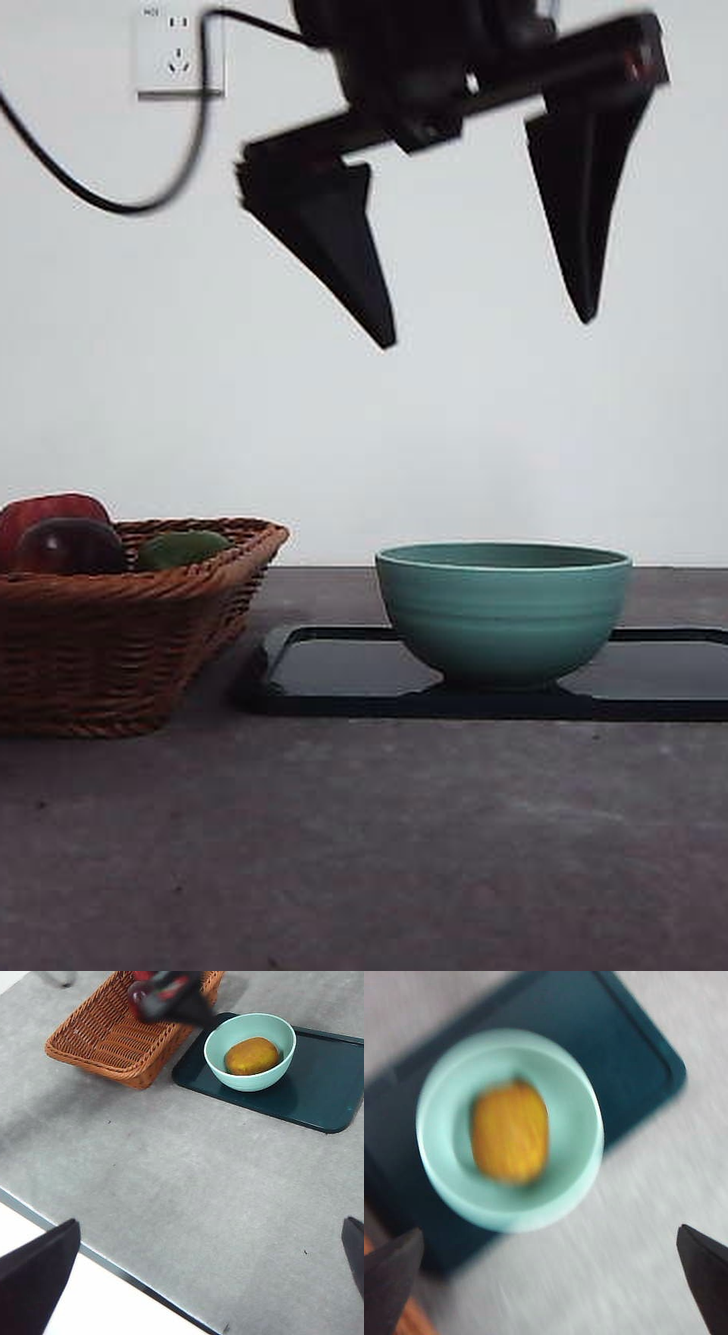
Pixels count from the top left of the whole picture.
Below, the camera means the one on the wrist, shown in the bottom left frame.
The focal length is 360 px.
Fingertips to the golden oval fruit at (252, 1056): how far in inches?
From the fingertips, the distance to the golden oval fruit at (252, 1056) comes to 14.8 inches.

